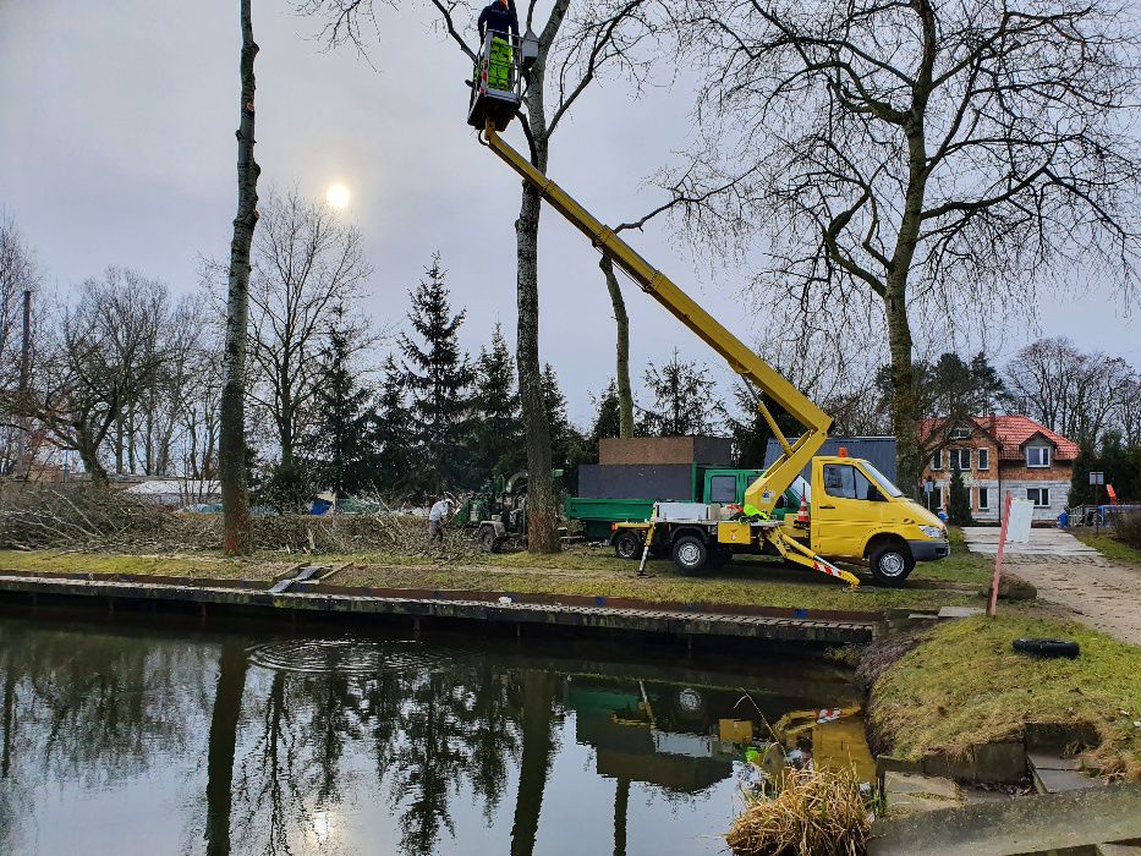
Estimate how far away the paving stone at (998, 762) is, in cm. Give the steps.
Edges: (976, 762), (1027, 762)
True span ≈ 34.5 cm
Span in the image = 1027 − 976 = 51 px
Focal length ≈ 870 px
Depth = focal length × true span / span in the image = 870 × 34.5 / 51 = 588.5 cm
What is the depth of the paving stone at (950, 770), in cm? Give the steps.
Edges: (924, 767), (976, 770)
True span ≈ 35.9 cm
Span in the image = √((976 − 924)² + (770 − 767)²) = 52 px
Depth = focal length × true span / span in the image = 870 × 35.9 / 52 = 600.6 cm
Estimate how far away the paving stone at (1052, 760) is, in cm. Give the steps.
Edges: (1028, 760), (1076, 762)
True span ≈ 32.1 cm
Span in the image = √((1076 − 1028)² + (762 − 760)²) = 48 px
Depth = focal length × true span / span in the image = 870 × 32.1 / 48 = 581.8 cm
